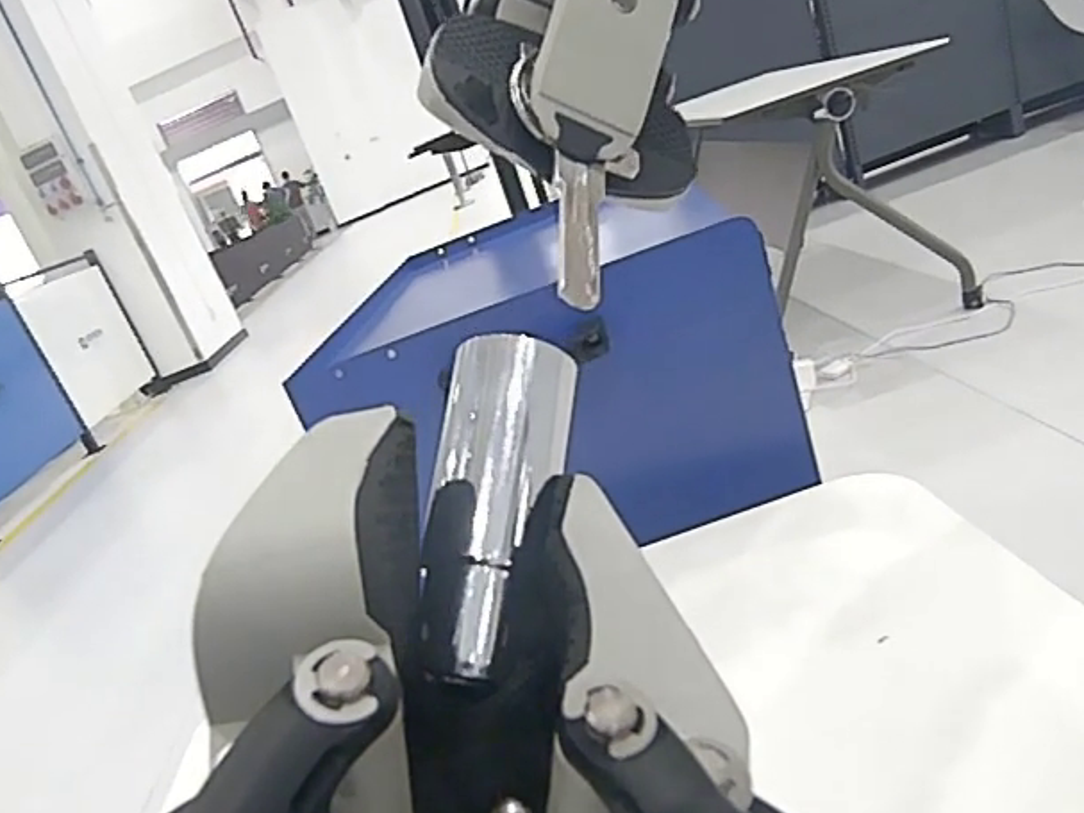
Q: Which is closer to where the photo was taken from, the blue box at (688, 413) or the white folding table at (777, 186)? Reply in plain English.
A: Comparing the blue box at (688, 413) and the white folding table at (777, 186), the smaller distance from the camera belongs to the blue box.
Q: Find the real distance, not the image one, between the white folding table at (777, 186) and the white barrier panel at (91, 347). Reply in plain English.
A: The distance from the white folding table at (777, 186) to the white barrier panel at (91, 347) is 4.897 m.
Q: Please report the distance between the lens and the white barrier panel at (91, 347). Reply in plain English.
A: In camera coordinates, the white barrier panel at (91, 347) has a depth of 5.805 m.
